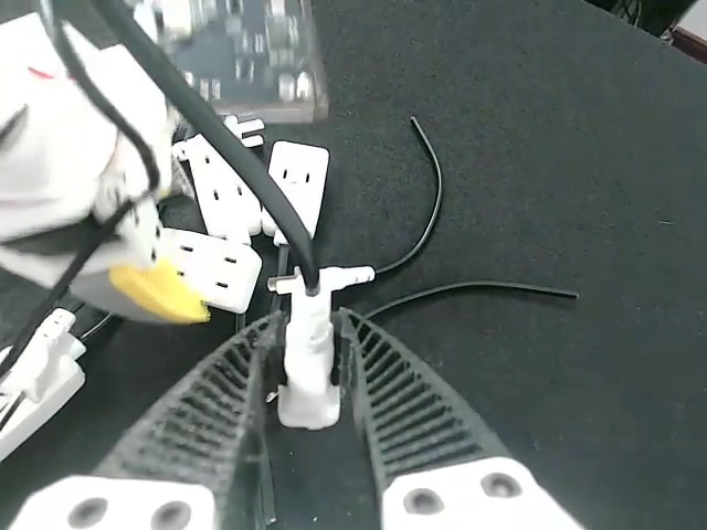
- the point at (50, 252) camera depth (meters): 0.15
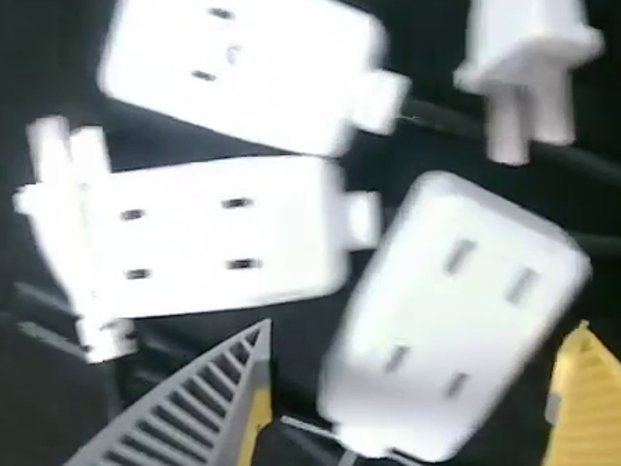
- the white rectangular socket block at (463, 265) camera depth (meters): 0.11
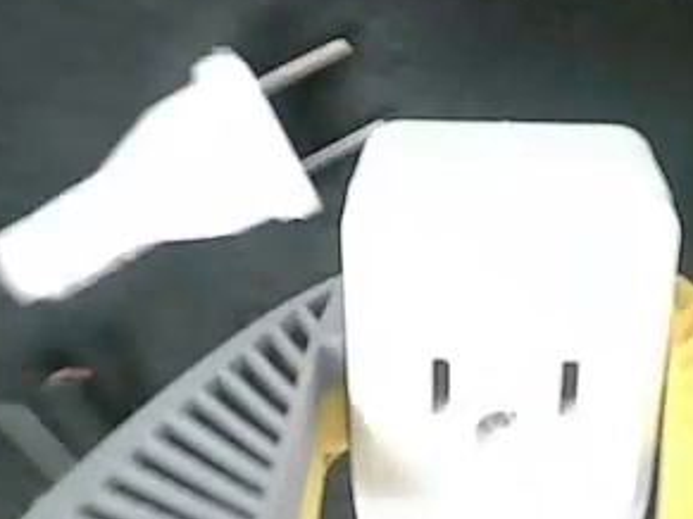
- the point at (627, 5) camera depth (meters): 0.15
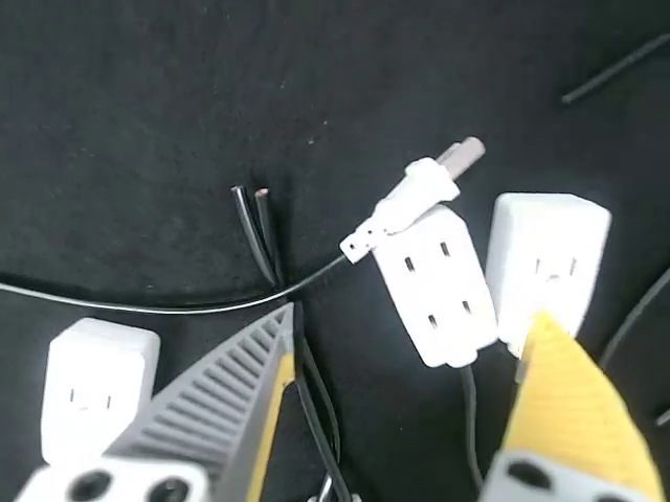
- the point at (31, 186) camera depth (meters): 0.15
